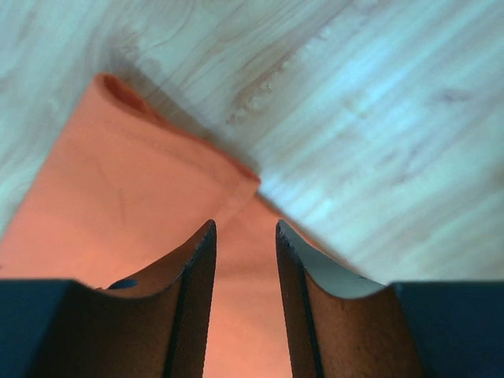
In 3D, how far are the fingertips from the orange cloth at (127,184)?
7.8 centimeters

